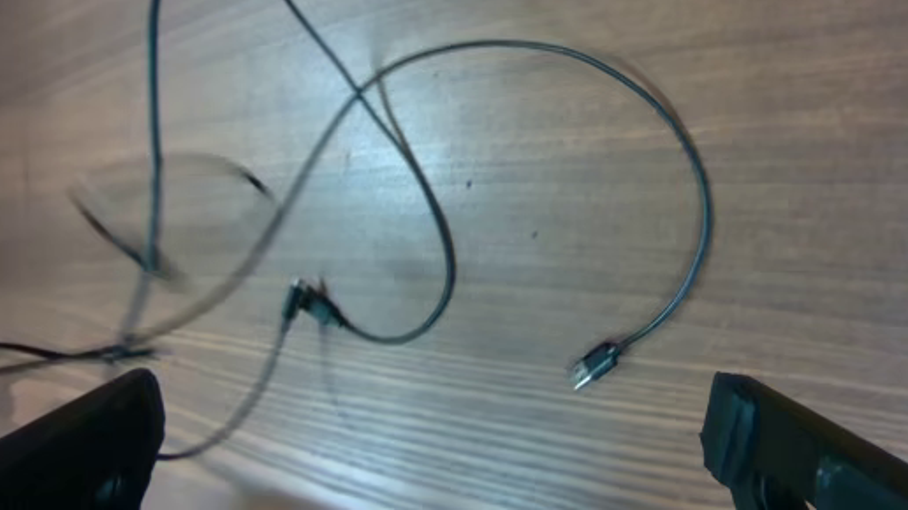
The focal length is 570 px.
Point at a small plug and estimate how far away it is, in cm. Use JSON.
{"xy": [597, 363], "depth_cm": 32.9}
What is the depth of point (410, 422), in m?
0.394
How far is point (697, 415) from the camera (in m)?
0.304
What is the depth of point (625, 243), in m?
0.323
